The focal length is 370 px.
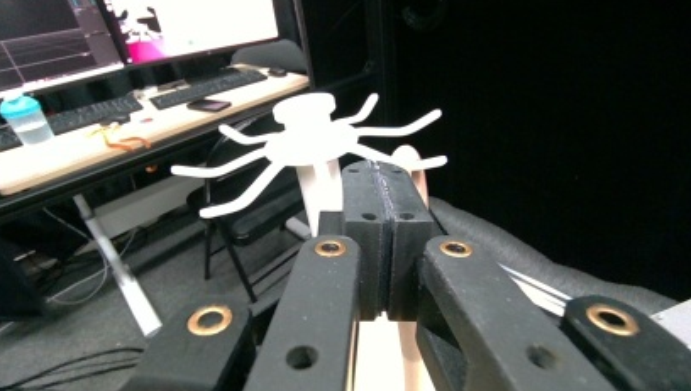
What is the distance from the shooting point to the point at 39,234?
5.578 feet

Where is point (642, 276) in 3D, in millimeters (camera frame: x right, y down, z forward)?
(894, 245, 1094)

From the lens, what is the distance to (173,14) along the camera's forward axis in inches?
53.53

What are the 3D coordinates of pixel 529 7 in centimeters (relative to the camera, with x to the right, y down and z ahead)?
(50.8, -52.0, 100.4)

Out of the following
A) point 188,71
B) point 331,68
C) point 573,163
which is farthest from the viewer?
point 188,71

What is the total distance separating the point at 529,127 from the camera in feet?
3.798

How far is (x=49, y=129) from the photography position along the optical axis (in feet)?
3.701

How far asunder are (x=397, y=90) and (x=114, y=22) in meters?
1.037

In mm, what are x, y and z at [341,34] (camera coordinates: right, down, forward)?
(-15, -576, 1309)

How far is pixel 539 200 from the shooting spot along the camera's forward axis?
1238mm

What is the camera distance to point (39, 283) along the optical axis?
1738mm

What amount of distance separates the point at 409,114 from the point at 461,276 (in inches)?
59.82

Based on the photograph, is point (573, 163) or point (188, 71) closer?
point (573, 163)

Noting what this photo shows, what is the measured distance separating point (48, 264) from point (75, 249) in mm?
174

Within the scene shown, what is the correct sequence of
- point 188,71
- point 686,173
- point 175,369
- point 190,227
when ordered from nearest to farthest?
point 175,369 < point 686,173 < point 188,71 < point 190,227

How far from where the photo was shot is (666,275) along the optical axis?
1049mm

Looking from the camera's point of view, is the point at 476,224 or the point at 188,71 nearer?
the point at 476,224

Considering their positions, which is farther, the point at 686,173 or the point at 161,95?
the point at 161,95

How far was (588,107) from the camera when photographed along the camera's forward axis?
1005 millimetres

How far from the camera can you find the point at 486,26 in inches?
43.90

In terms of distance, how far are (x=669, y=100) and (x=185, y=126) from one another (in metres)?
1.302

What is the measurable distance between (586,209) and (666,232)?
196 mm

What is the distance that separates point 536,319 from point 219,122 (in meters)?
1.219
